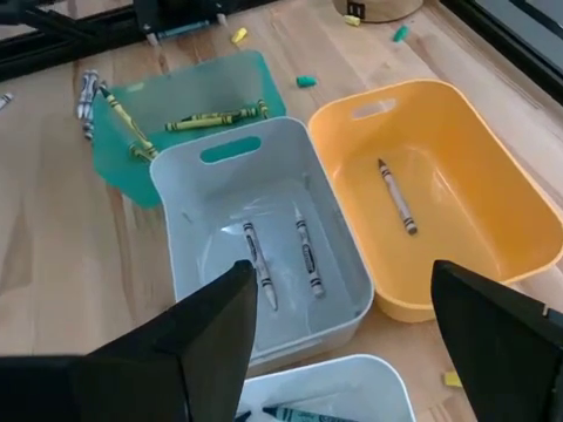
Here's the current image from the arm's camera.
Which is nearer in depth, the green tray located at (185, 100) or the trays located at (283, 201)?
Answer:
The trays.
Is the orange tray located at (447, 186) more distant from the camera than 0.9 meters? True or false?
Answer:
False.
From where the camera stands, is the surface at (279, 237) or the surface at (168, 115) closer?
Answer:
The surface at (279, 237).
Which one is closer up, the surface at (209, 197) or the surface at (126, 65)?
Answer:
The surface at (209, 197).
